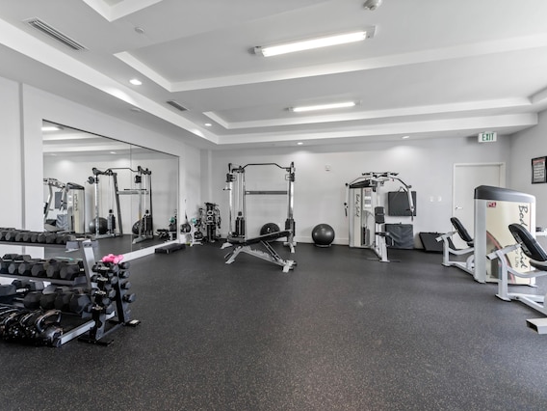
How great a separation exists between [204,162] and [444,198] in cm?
590

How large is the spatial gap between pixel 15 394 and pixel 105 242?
376 centimetres

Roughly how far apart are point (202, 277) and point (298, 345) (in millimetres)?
2104

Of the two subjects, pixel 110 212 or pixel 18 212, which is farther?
pixel 110 212

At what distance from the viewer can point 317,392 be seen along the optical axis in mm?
1544

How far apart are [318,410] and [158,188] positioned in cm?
563

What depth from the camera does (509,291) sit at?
329 cm

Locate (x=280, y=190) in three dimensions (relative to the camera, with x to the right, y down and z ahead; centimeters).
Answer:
(18, -38, 672)

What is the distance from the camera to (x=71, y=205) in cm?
386

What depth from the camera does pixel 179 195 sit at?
617 centimetres

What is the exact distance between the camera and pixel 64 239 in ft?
6.74

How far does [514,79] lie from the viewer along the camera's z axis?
3.51m

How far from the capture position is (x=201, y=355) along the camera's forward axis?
6.16 ft

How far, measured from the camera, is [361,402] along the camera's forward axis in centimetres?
147

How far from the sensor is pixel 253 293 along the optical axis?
3095 mm

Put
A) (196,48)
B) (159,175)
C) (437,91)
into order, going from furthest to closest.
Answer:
(159,175), (437,91), (196,48)

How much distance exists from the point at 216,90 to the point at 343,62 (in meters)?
1.66

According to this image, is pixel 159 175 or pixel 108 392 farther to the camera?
pixel 159 175

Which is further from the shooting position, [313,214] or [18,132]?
[313,214]

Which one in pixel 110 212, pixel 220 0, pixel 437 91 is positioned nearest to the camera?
pixel 220 0

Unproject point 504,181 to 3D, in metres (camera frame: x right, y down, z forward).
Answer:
(4.88, -0.50, 5.64)

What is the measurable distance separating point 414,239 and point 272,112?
13.9 ft

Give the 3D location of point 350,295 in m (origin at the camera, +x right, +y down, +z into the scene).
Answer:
(0.89, 1.04, 3.07)
